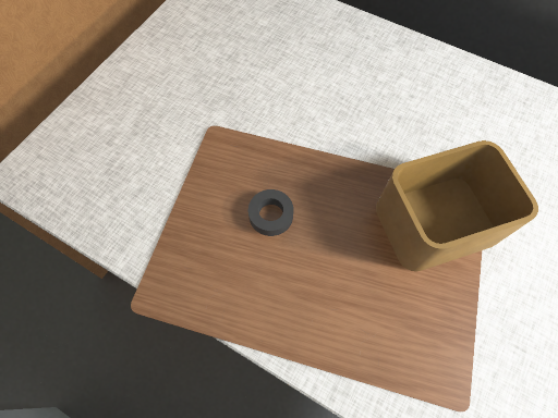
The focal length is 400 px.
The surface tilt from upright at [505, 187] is 0°.
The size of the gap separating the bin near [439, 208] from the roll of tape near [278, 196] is 11.0 cm.
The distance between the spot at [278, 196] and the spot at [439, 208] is 21.5 cm.
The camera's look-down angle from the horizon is 65°.
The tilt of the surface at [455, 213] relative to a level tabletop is 0°.
